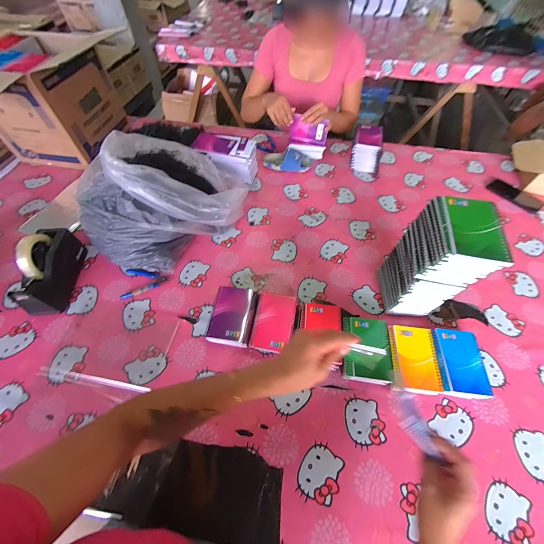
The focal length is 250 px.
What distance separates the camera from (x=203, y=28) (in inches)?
78.85

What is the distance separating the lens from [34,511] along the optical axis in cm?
20.3

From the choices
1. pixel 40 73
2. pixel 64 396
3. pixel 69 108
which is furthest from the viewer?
pixel 69 108

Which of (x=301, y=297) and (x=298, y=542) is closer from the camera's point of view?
(x=298, y=542)

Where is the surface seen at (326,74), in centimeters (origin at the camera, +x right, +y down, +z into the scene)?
(21.0, -76.5, 98.6)

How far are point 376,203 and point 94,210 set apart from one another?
0.81 m

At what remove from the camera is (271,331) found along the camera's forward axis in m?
0.59

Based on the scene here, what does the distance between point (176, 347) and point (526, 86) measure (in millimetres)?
2519

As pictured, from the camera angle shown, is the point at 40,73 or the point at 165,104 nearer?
the point at 40,73

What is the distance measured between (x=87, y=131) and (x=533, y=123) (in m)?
2.35

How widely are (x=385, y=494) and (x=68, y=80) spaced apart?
136.8 cm

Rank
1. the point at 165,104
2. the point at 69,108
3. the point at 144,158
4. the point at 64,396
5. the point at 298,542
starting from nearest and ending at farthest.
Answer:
the point at 298,542 < the point at 64,396 < the point at 144,158 < the point at 69,108 < the point at 165,104

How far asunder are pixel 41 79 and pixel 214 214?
0.67m

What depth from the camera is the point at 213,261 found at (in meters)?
0.71

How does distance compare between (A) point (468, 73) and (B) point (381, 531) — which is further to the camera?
(A) point (468, 73)

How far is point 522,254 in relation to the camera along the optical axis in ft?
2.44

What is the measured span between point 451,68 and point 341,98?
3.942 ft

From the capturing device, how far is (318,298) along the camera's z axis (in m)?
0.65

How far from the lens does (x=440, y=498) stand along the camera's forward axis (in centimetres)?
34.4

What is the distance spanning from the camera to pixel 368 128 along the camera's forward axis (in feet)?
3.00

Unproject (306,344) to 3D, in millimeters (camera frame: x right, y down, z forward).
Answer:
(48, 101, 354)

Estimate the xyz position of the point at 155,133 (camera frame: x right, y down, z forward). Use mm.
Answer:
(-441, -524, 965)

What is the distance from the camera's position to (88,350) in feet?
1.91
